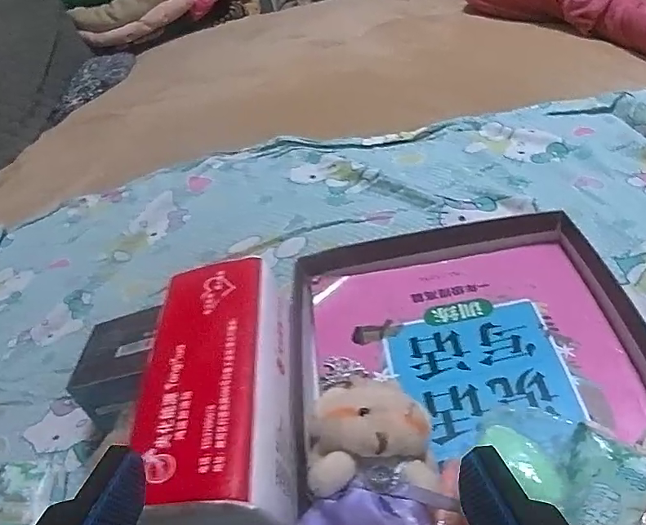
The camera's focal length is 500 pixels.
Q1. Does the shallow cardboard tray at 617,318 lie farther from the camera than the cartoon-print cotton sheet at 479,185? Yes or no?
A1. No

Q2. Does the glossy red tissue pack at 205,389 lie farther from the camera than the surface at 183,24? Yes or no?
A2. No

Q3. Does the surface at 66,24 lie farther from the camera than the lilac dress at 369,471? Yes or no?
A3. Yes

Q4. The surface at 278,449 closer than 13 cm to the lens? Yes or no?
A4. No

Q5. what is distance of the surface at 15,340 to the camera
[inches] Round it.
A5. Its depth is about 19 in.

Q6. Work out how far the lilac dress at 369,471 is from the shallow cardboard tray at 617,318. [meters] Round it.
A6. Straight line: 0.21 m.

